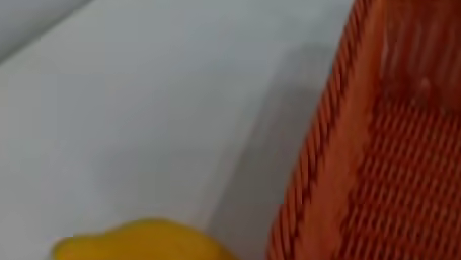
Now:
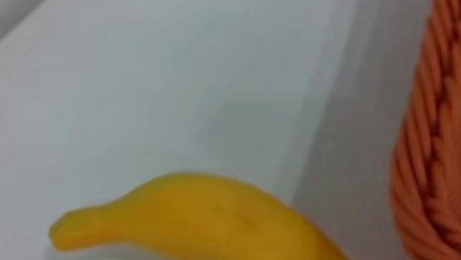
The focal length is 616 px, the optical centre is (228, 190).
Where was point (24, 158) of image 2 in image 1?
out of view
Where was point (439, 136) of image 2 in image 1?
[301, 220]
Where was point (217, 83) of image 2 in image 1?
[147, 150]
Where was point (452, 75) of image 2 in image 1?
[315, 179]
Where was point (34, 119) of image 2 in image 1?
out of view
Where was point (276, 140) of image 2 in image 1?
[189, 201]
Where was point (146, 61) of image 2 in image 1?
[90, 123]
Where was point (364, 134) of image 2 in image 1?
[256, 205]
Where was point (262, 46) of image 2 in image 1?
[186, 124]
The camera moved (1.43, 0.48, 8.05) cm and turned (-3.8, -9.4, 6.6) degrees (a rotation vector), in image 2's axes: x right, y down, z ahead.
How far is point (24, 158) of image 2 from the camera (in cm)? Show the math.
Same point in image 1: out of view, so can't triangulate
Estimated depth ≈ 29.5 cm
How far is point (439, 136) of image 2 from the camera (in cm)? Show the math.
Same point in image 1: (301, 220)
Lens distortion: small
With the camera's turn undone = (301, 220) rotated by (3.8, 9.4, -6.6) degrees = (407, 165)
Disparity in x = 407 - 439 = -32 px
Pixels from centre = 407 - 228 = 179 px
Depth = (focal length · move right - pixels from centre · move ahead) / disparity = (616 · 1.43 - 179 · 8.05) / (-32) = (880.88 - 1440.95) / (-32) = -560.07 / (-32) = 17.5 cm
